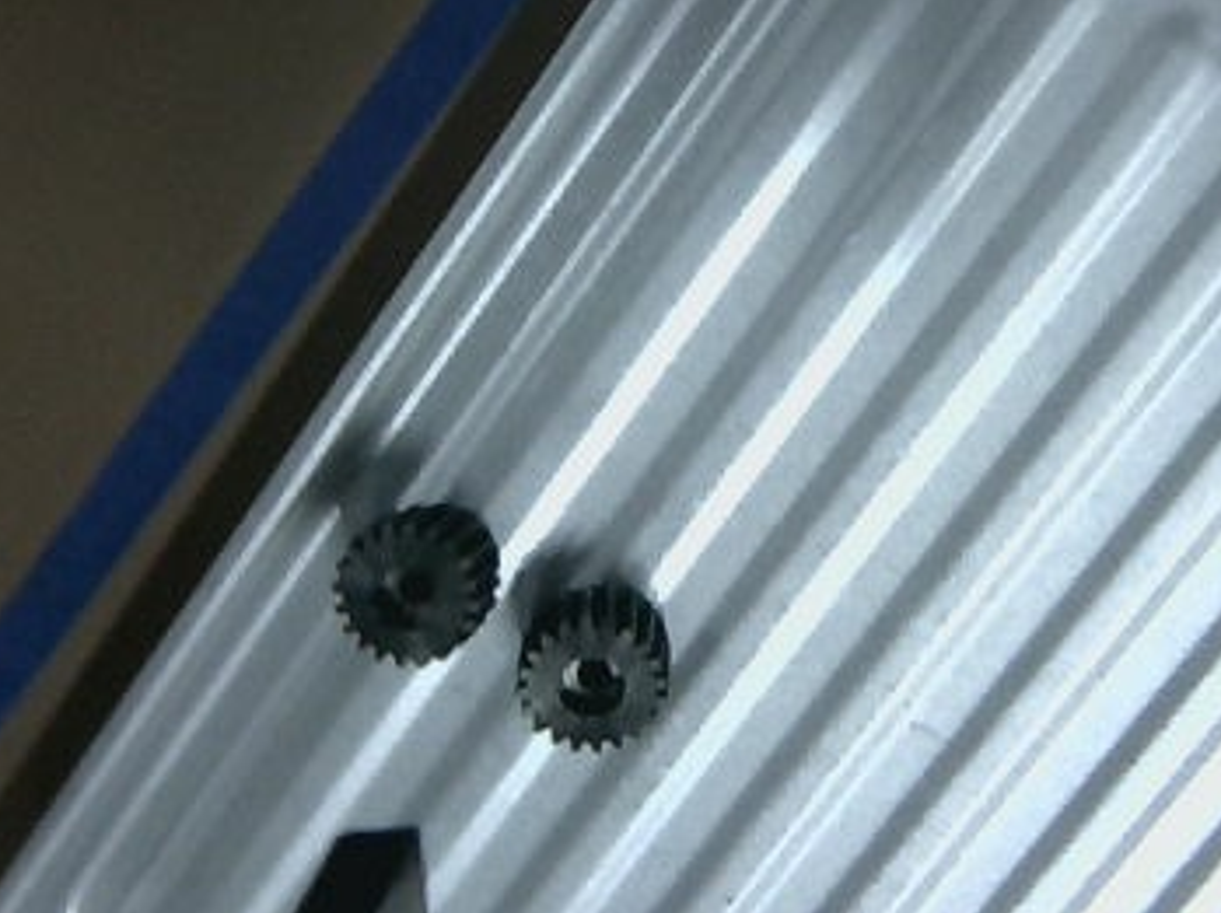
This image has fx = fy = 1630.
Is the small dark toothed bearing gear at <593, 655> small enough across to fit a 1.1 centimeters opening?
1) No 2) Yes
1
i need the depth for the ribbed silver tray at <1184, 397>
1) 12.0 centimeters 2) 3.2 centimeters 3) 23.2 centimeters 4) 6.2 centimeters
3
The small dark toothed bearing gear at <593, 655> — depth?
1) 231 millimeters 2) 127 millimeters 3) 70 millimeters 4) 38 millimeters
1
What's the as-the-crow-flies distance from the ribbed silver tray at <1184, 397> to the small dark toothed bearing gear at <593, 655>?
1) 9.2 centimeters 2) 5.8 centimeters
1
